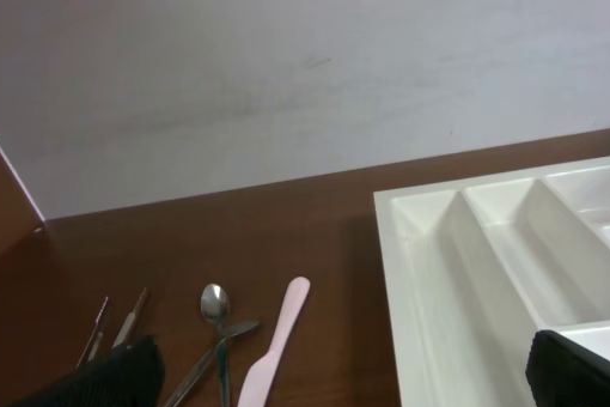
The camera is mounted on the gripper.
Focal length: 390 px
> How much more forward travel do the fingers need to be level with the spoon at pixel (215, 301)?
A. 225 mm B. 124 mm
A.
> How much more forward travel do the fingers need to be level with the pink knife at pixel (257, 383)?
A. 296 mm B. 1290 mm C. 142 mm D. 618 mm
C.
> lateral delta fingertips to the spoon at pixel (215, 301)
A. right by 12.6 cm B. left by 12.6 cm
B.
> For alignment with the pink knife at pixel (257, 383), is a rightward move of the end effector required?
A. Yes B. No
B.
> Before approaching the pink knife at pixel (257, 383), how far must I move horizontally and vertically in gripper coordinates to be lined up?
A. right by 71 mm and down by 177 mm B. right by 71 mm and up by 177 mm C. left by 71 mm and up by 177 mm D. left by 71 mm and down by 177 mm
D.
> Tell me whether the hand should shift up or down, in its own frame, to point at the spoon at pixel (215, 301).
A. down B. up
A.
